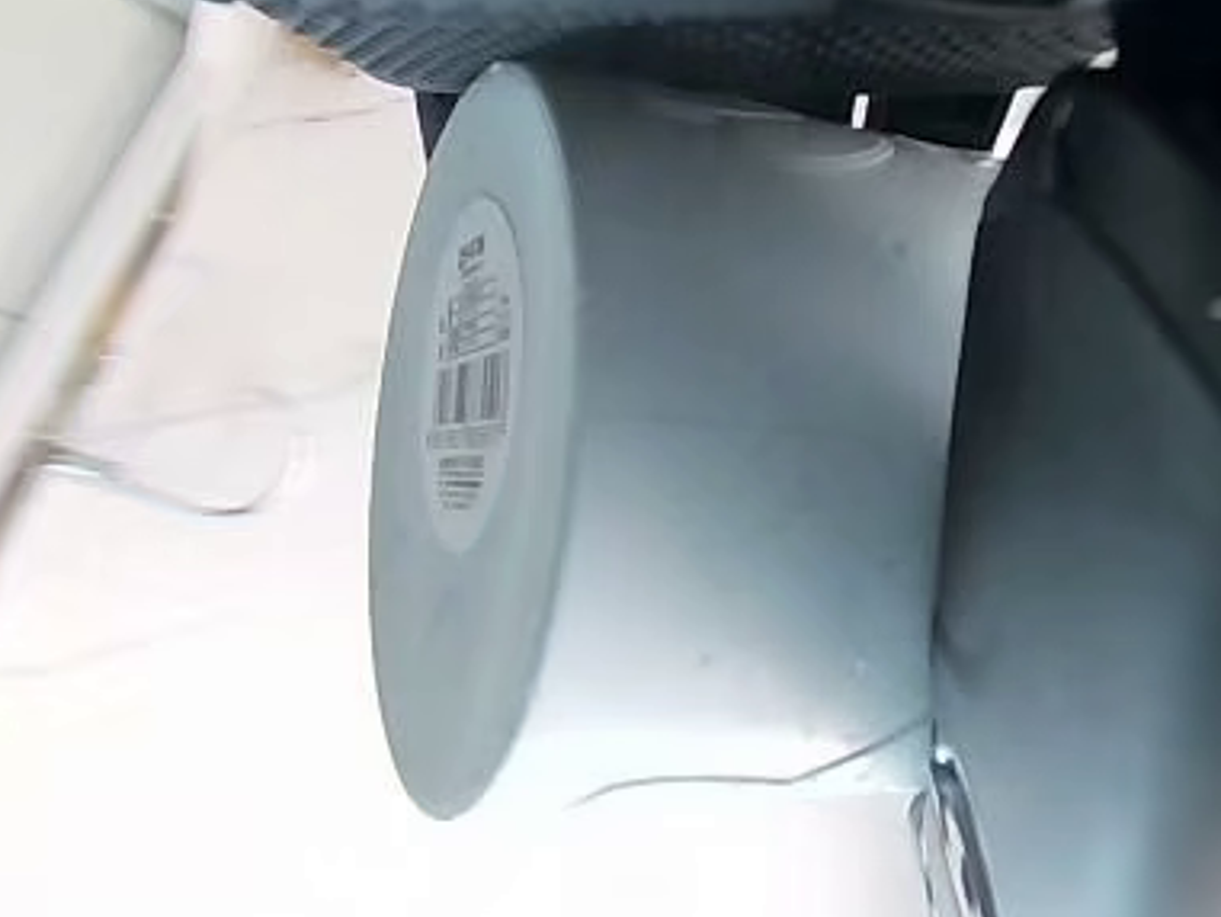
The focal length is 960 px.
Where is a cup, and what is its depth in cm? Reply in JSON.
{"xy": [664, 447], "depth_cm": 6.6}
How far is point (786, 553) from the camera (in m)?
0.069
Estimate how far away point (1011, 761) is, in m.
0.067
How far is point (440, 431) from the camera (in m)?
0.083
